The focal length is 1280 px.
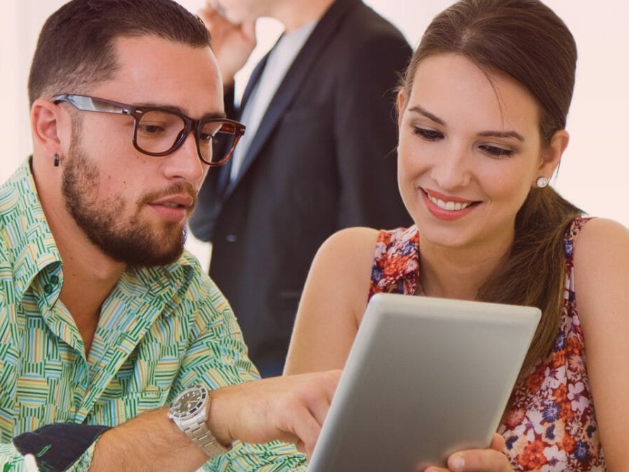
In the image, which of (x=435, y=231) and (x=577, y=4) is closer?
(x=435, y=231)

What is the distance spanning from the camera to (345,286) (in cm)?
199

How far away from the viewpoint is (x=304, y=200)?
3.21 metres

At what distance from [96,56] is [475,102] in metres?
0.53

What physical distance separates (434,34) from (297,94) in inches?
56.2

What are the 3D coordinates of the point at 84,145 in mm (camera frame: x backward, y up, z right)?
(-1667, 118, -300)

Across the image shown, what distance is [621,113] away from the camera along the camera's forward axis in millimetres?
4068

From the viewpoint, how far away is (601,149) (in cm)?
412

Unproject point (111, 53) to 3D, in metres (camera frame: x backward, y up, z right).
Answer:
(-1.66, 0.24, -0.26)

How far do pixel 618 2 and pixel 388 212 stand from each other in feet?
4.82

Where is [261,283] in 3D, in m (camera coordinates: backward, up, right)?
(-3.24, -0.12, -0.13)

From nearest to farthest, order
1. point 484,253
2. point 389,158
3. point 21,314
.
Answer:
1. point 21,314
2. point 484,253
3. point 389,158

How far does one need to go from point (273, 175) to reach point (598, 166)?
4.39 feet

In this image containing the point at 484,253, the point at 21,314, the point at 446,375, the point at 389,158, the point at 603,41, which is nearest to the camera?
the point at 446,375

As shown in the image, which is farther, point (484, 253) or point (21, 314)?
point (484, 253)

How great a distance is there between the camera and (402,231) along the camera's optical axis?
209cm

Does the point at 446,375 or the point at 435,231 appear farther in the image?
the point at 435,231

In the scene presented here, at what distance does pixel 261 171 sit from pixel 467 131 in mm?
1514

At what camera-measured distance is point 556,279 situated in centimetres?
188

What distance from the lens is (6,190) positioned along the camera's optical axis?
5.53 feet

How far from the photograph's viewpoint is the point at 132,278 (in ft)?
5.67

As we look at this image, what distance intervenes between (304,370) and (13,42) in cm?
253

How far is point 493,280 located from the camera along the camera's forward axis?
75.6 inches
